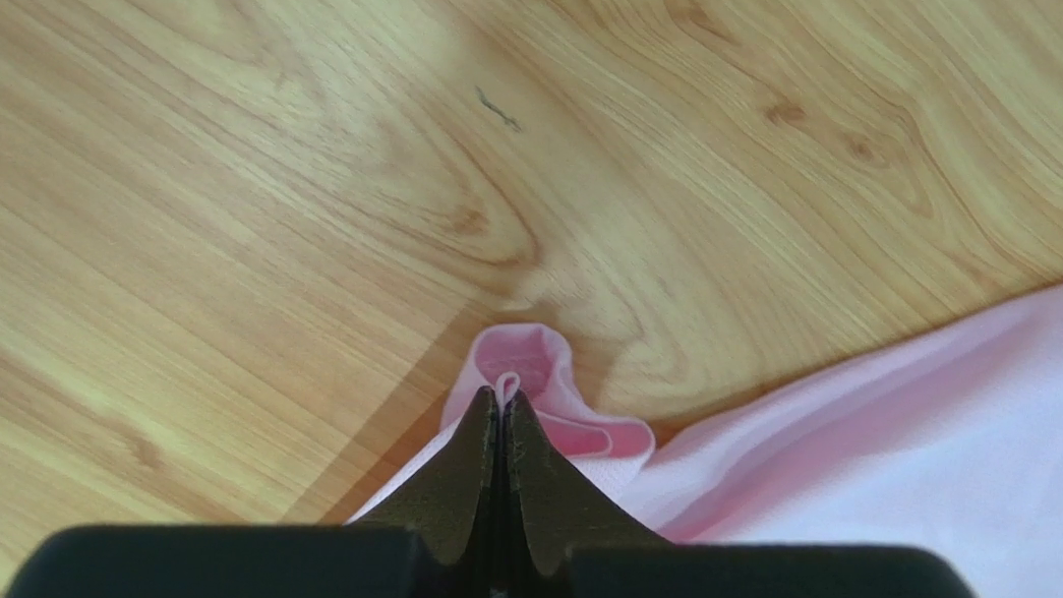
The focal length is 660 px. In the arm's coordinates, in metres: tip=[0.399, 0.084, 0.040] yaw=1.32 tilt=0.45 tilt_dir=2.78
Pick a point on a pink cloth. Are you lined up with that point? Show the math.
Pink cloth: pixel (955, 447)
Going straight down, the gripper lands at: (497, 347)
Offset right in the picture ≈ 0.132 m
Offset up in the picture ≈ -0.032 m
Picture right, in the arm's axes = (cos(yaw), sin(yaw)) = (cos(1.32), sin(1.32)) = (0.248, 0.969)
Picture up, in the arm's axes = (-sin(yaw), cos(yaw)) = (-0.969, 0.248)
Move = offset right × picture right + offset up × picture up = 0.132 × (0.248, 0.969) + (-0.032) × (-0.969, 0.248) = (0.064, 0.120) m
New position = tip + move = (0.399, 0.084) + (0.064, 0.120) = (0.463, 0.204) m
Distance to move = √(0.064² + 0.120²) = 0.136 m
Lined up (within 0.02 m)? 0.136 ≥ 0.02, so no
